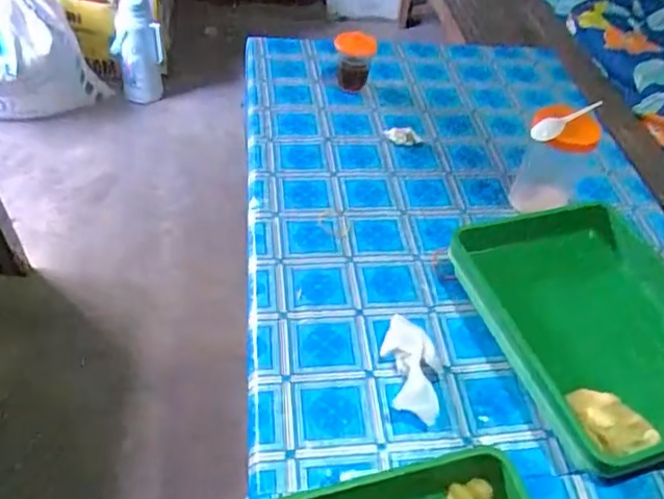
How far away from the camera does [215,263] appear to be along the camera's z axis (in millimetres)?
1770

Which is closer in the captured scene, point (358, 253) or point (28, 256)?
point (358, 253)

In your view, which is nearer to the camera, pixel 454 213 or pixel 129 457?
pixel 454 213

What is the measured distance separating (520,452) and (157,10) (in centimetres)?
256.7

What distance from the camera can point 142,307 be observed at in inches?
65.47

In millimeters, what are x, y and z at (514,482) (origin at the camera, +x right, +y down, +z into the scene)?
(179, 229, 608)

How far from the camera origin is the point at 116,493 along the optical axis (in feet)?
5.053

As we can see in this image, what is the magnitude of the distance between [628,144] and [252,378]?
1.415 meters

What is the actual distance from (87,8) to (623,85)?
68.88 inches

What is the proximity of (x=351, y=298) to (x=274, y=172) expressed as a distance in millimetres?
297

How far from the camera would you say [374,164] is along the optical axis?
3.463 ft

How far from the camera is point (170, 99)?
2.213 m

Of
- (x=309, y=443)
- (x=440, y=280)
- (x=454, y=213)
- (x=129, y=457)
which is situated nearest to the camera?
(x=309, y=443)

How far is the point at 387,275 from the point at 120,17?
64.76 inches

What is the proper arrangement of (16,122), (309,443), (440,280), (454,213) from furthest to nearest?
1. (16,122)
2. (454,213)
3. (440,280)
4. (309,443)

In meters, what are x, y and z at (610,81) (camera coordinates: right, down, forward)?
(0.831, -0.500, 1.817)

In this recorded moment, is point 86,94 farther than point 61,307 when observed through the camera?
Yes

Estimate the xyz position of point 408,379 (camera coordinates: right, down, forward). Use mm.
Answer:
(90, 153, 728)

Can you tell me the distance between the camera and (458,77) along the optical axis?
4.059 feet

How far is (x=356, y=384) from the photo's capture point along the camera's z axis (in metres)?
0.747

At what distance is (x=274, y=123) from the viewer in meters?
1.088

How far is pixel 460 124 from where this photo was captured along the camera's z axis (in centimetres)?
112.6

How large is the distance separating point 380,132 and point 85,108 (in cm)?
140.5
